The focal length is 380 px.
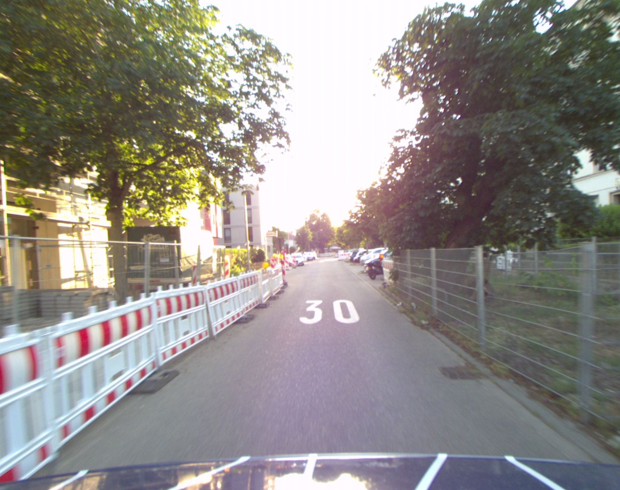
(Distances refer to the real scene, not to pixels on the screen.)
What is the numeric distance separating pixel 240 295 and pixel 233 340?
186 centimetres

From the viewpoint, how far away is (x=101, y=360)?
3.86 meters

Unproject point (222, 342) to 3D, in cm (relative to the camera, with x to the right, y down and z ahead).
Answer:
(-179, 199, 773)

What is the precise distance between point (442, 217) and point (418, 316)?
3422mm

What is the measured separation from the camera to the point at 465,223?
34.1 ft

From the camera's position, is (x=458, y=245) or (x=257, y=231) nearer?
(x=458, y=245)

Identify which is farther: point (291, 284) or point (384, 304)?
point (291, 284)

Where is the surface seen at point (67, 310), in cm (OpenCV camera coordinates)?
(-518, 140, 818)

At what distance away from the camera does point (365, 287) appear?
56.6ft

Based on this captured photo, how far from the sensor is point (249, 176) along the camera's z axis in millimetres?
12296

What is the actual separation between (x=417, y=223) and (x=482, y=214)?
1.81 m

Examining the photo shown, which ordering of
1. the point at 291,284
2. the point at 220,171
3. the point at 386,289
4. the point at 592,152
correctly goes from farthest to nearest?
the point at 291,284 > the point at 386,289 > the point at 220,171 > the point at 592,152

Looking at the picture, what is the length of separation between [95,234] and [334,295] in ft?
38.3

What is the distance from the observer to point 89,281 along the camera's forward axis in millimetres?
17203

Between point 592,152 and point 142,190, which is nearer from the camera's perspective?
point 592,152

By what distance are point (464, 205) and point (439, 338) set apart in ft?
14.7

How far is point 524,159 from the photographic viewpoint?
23.0ft

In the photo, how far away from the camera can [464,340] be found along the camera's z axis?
250 inches

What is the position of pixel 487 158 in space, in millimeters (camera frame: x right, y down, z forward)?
(3670, -1768, 7971)

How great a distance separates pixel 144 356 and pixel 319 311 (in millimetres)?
6474

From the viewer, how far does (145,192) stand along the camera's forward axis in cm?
1264

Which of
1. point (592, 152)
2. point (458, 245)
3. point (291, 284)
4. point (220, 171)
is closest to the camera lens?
point (592, 152)

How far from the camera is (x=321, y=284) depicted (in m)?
19.4
